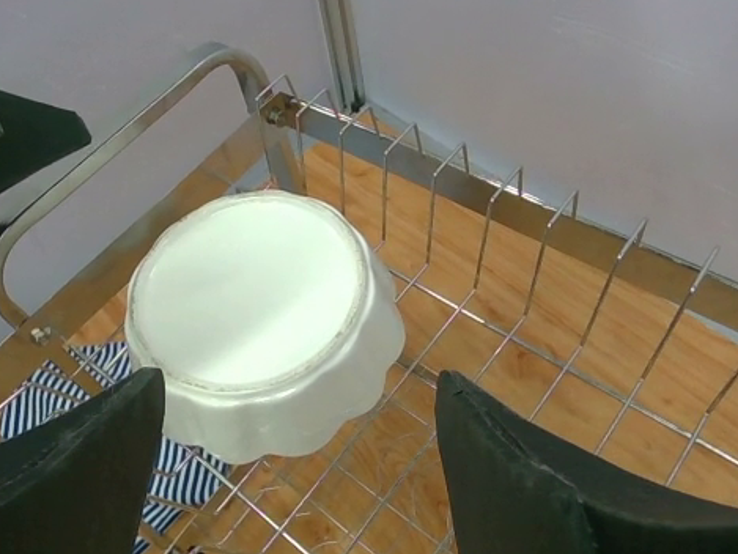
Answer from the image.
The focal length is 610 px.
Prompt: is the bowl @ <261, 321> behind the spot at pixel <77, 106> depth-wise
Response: No

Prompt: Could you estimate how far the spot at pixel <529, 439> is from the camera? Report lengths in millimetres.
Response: Roughly 99 mm from the viewpoint.

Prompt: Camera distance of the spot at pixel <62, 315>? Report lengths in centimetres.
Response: About 31.6 cm.

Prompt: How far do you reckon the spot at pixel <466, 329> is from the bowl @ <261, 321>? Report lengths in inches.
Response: They're about 17.8 in apart.

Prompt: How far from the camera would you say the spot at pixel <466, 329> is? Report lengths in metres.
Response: The camera is 0.688 m from the spot at pixel <466, 329>.

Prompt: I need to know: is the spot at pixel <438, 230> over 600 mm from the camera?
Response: Yes

